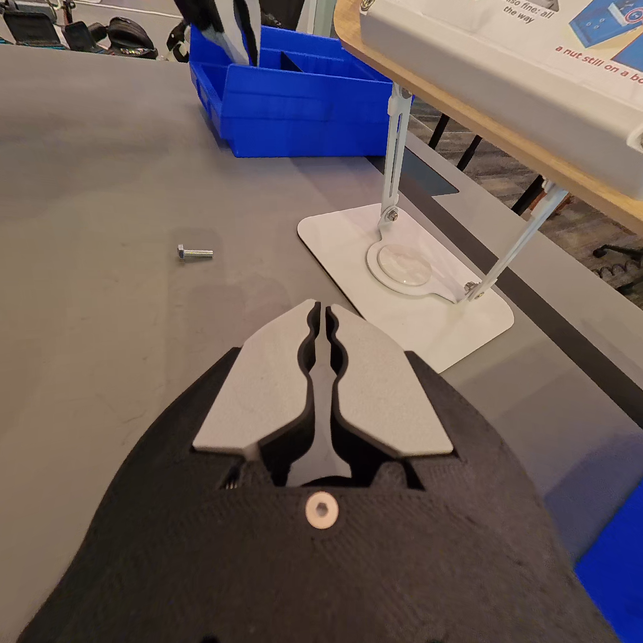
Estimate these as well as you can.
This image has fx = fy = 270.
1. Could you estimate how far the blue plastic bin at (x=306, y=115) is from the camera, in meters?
0.366 m
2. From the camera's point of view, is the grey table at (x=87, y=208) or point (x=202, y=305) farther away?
the grey table at (x=87, y=208)
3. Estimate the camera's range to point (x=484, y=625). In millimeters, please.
38 mm
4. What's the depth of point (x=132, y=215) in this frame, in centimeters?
27.5 cm
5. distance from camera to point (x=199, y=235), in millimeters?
278 mm
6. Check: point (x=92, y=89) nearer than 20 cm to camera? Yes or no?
no
